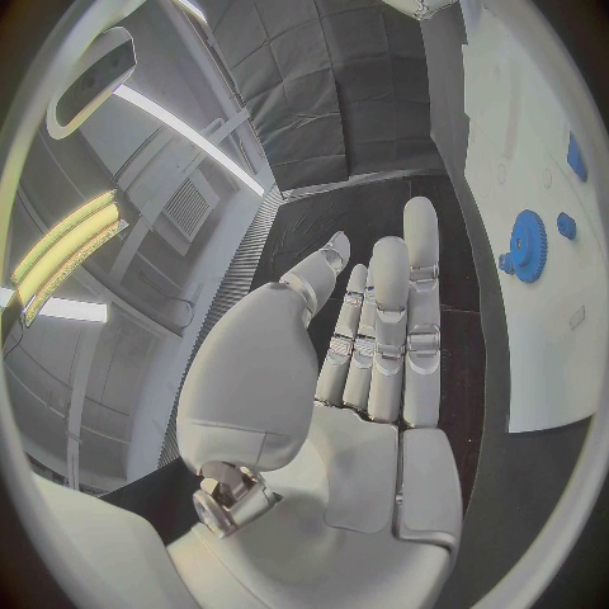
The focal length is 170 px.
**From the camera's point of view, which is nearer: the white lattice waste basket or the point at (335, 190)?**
I don't see a white lattice waste basket.

**Point to a ceiling vent, then give the depth in metres.**
(183, 209), 1.45 metres

